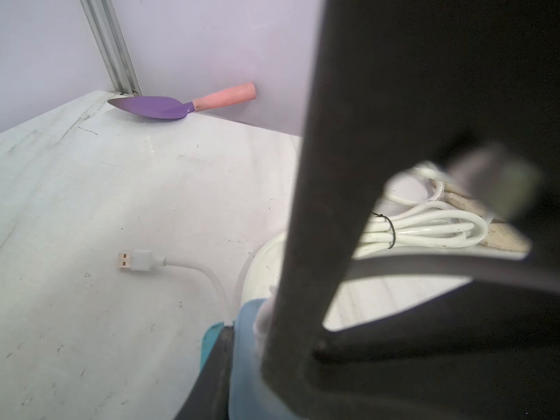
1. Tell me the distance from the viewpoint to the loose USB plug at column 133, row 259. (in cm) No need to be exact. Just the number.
20
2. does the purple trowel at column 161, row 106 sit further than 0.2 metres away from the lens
Yes
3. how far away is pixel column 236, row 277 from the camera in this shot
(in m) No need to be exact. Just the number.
0.19
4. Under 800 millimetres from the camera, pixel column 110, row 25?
Yes
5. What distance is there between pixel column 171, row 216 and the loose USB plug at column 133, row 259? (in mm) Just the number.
51
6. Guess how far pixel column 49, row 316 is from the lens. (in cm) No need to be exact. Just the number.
16
